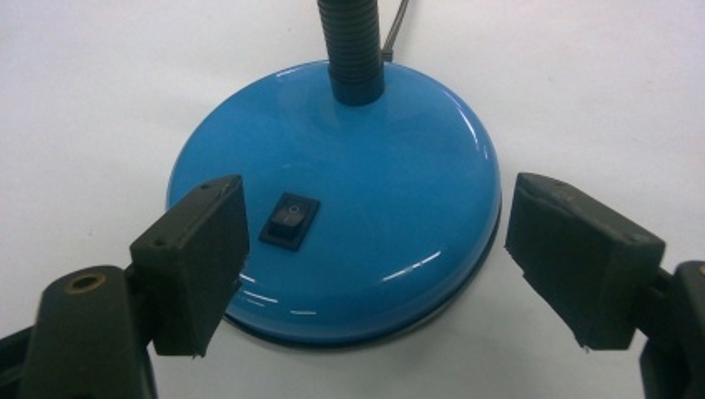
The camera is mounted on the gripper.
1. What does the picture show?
A robot gripper's two dark fingers are open over a round, glossy blue base with a black switch and a dark ribbed neck, like the bottom of a desk lamp.
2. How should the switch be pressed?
Push gently down on one end of the rocker with a closed fingertip while keeping the base steady.
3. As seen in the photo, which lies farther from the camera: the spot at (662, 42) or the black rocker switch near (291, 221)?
the spot at (662, 42)
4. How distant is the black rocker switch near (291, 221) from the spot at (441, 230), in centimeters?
5.0 centimeters
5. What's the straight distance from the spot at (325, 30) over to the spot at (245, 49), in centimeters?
11.2 centimeters
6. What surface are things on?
A plain white surface
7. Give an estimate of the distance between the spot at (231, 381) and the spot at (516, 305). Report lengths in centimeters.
10.0 centimeters
